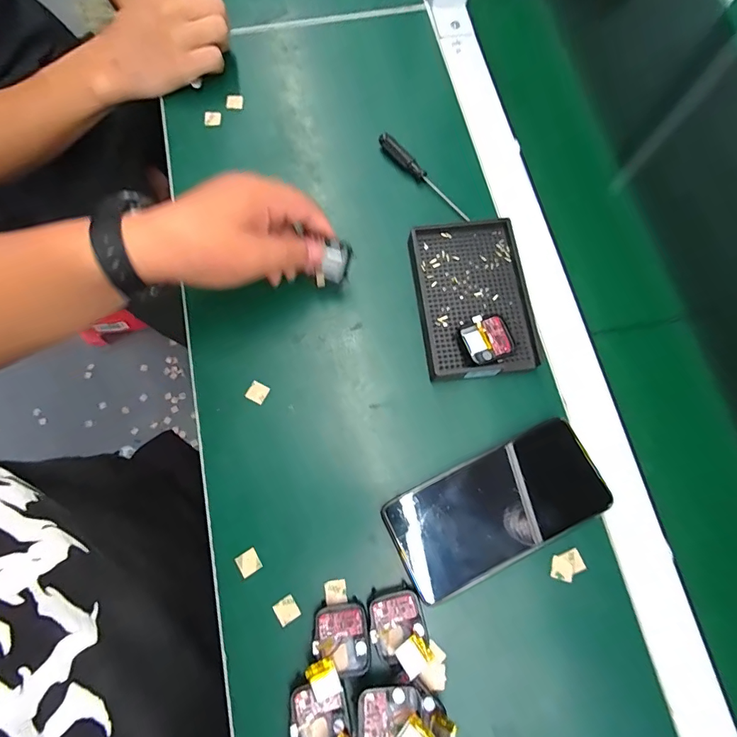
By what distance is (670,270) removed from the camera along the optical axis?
2.586ft

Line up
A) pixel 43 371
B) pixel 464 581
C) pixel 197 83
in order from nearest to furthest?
pixel 464 581, pixel 197 83, pixel 43 371

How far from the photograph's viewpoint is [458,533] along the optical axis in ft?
1.026

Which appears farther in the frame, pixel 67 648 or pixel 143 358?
pixel 143 358

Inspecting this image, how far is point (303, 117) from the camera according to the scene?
42.8 cm

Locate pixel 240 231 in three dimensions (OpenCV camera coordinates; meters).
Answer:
(-0.088, -0.094, 0.290)

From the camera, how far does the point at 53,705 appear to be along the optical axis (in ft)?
0.661

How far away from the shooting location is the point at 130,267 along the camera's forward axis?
0.915 feet

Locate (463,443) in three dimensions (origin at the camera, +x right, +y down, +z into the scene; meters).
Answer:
(0.076, 0.060, 0.336)

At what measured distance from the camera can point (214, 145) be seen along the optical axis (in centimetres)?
42.0

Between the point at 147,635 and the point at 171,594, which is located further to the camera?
the point at 171,594

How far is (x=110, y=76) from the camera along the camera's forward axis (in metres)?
0.412

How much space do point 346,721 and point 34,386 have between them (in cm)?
115.0

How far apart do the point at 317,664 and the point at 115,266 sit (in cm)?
29.6

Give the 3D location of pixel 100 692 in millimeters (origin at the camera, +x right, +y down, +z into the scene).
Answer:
(-144, 174, 227)

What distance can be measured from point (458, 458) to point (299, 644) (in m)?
0.176

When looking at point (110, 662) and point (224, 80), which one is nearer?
point (110, 662)

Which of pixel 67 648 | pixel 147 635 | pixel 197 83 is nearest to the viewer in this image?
pixel 67 648

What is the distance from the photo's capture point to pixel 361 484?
337mm

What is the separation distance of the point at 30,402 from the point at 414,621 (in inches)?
45.49

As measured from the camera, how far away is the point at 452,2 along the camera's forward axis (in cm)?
45.7

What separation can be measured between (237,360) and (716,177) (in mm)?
836

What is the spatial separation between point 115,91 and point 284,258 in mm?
291
